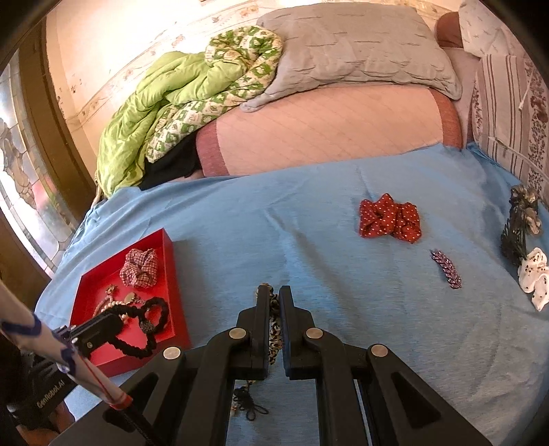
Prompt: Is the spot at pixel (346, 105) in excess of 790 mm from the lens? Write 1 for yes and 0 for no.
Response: 0

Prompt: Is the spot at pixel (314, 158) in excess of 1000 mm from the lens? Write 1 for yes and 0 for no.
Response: 0

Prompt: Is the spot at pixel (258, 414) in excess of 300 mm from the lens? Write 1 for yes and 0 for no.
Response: 0

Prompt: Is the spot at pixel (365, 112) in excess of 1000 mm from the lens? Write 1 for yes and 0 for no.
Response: 0

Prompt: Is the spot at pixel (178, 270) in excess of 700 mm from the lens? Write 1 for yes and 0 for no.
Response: 0

